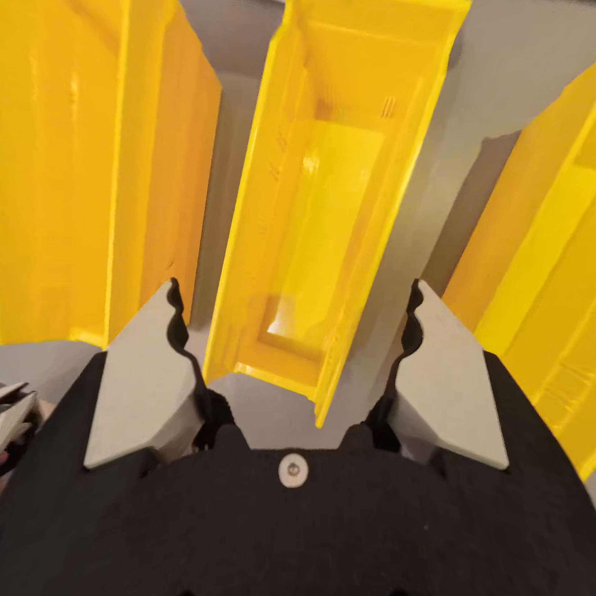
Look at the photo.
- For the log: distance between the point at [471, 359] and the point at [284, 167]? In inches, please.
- 8.1 inches
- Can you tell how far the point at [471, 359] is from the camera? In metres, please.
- 0.079 metres
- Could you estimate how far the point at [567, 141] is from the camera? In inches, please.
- 5.7 inches
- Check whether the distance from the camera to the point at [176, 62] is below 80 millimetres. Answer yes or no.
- no
